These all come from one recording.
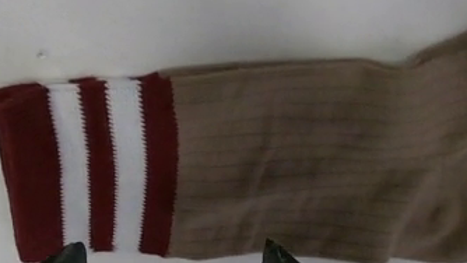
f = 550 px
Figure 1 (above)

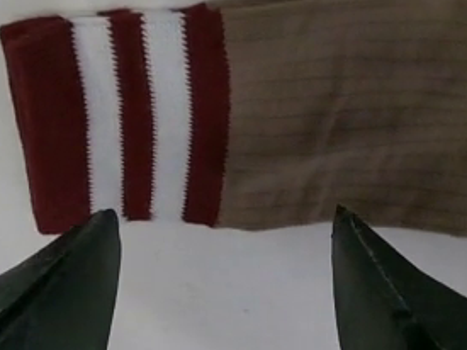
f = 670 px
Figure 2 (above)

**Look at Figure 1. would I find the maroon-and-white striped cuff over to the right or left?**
left

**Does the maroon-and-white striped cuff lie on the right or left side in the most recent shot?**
left

